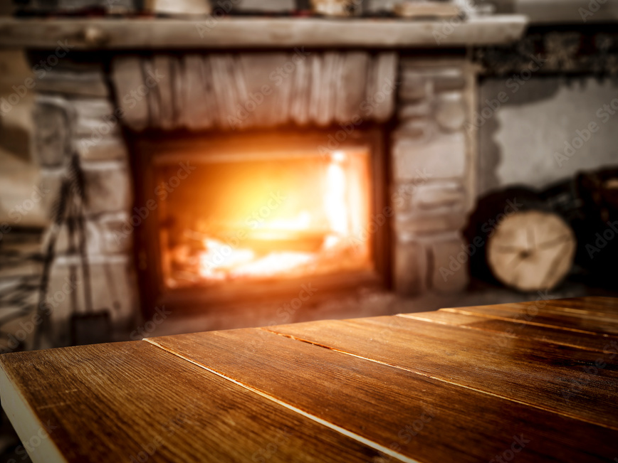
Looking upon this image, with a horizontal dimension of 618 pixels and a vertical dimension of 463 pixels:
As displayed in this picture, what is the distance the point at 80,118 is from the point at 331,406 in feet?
6.97

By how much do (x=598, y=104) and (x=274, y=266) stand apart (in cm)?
248

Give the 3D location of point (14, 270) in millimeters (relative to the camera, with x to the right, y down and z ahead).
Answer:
(-2610, 347, 4028)

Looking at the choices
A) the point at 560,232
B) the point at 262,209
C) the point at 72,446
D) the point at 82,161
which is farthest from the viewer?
the point at 262,209

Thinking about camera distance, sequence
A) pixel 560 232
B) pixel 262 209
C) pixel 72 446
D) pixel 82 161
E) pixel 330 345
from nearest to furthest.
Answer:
pixel 72 446, pixel 330 345, pixel 82 161, pixel 560 232, pixel 262 209

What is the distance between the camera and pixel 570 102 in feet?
10.1

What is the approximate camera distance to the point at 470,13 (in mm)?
2549

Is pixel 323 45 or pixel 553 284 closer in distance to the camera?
pixel 323 45

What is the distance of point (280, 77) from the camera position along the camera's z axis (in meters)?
2.30

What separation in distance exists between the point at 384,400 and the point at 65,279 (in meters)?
2.13

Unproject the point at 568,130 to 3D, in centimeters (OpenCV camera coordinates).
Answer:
(178, -70, 312)

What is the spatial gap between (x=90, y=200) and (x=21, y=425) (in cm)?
187

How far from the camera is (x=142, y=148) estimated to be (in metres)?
2.35

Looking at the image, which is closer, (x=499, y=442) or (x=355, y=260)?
(x=499, y=442)

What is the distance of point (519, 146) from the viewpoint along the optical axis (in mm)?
3087

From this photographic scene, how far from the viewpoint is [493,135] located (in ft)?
9.99

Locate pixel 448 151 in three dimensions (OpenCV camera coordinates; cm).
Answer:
(80, -45, 258)

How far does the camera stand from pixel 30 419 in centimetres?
53

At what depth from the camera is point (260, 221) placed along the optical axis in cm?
309

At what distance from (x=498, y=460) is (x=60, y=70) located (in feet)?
7.82

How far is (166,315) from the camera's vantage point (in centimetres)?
247

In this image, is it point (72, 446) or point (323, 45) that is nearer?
point (72, 446)

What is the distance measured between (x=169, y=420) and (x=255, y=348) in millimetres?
253
